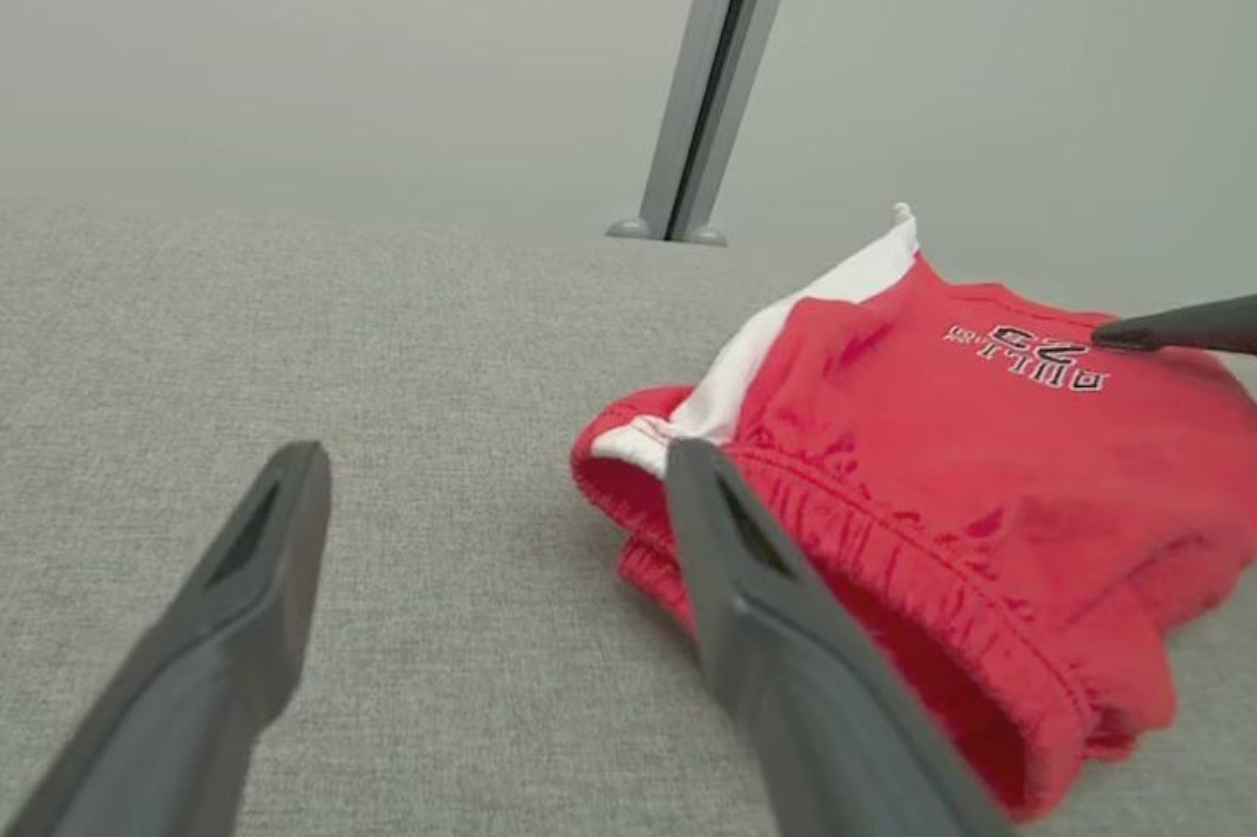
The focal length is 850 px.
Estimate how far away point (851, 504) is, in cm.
17.6
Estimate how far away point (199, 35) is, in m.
0.622
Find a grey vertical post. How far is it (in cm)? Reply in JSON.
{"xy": [704, 113], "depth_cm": 72.2}
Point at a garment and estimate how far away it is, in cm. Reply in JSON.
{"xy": [1043, 550], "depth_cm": 18.3}
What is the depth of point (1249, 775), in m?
0.197
